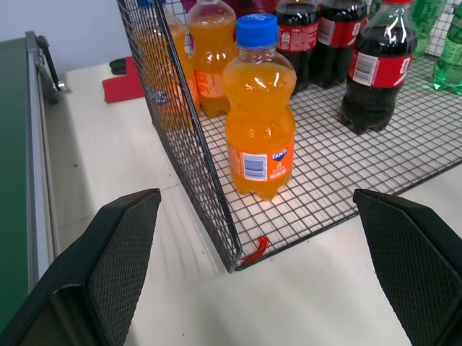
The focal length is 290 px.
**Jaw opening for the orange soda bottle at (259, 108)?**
0.049 metres, roughly.

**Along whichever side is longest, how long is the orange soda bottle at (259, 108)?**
0.155 metres end to end.

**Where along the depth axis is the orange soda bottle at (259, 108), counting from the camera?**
Maybe 0.219 metres.

